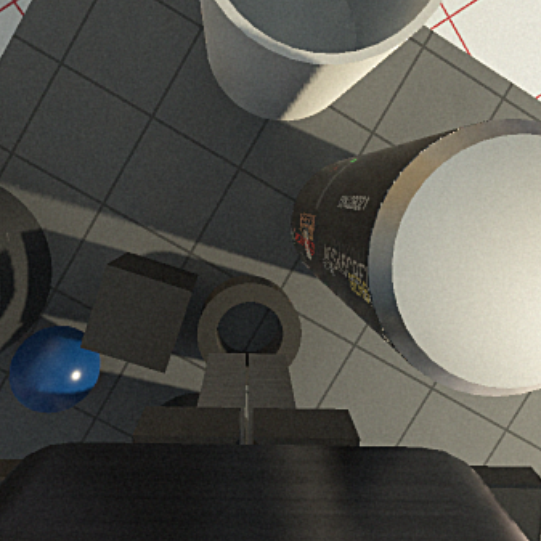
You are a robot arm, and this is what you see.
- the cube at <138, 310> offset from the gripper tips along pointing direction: 3 centimetres.
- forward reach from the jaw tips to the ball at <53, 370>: 3 centimetres.
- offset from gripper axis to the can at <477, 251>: 5 centimetres right, then 5 centimetres up.
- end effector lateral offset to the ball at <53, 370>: 8 centimetres left.
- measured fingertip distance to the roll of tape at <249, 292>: 6 centimetres.
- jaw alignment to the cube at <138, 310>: 5 centimetres left, then 1 centimetre up.
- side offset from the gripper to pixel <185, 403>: 3 centimetres left.
